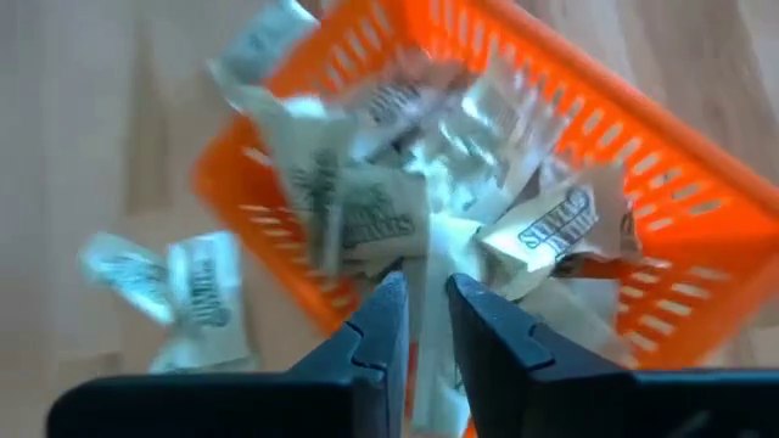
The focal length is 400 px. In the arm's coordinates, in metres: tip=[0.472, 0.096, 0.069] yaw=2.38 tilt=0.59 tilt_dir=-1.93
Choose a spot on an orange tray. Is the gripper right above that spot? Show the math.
Orange tray: pixel (701, 281)
Spot straight below the gripper: (459, 289)
Gap right in the image ≈ 0.077 m
Gap up in the image ≈ 0.002 m
Image right, in the arm's axes = (cos(yaw), sin(yaw)) = (cos(2.38), sin(2.38)) = (-0.724, 0.690)
Image up, in the arm's axes = (-sin(yaw), cos(yaw)) = (-0.690, -0.724)
Move = gap right · image right + gap up · image up = 0.077 · (-0.724, 0.690) + 0.002 · (-0.690, -0.724) = (-0.057, 0.052) m
Goal = tip + move = (0.472, 0.096) + (-0.057, 0.052) = (0.415, 0.148) m
Length of the move = √((-0.057)² + 0.052²) = 0.077 m
Lined up (within 0.02 m)? 0.077 ≥ 0.02, so no
